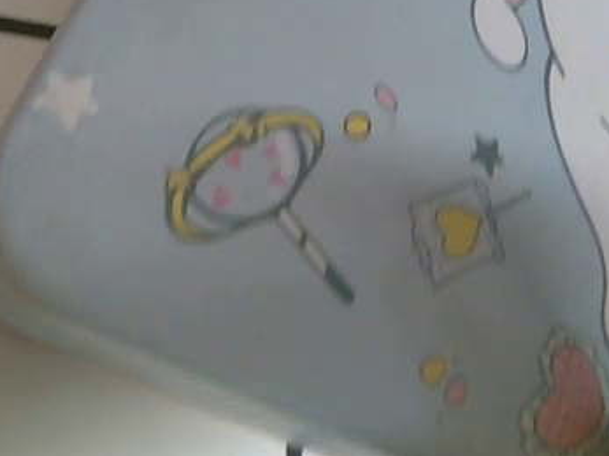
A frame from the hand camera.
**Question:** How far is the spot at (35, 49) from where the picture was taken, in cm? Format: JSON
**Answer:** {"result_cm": 14.1}

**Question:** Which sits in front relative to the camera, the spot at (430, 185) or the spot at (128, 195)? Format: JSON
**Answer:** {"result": "spot at (128, 195)"}

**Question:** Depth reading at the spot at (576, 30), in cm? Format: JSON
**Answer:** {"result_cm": 11.1}

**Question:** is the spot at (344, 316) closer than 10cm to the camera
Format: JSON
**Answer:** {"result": true}

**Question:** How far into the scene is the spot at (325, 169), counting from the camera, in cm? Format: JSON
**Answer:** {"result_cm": 8.1}

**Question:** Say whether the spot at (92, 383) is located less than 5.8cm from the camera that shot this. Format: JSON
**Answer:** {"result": false}

